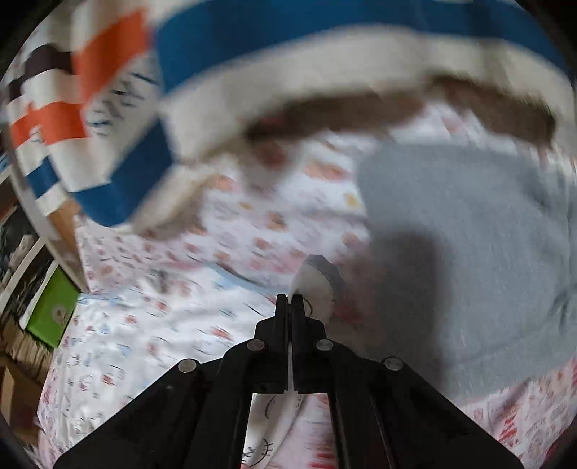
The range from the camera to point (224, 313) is 10 inches.
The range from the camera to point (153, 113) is 7 inches.
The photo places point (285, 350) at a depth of 3 inches.
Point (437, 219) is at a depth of 5 inches.
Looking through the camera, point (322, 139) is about 8 inches away.
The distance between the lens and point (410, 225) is 6 inches.
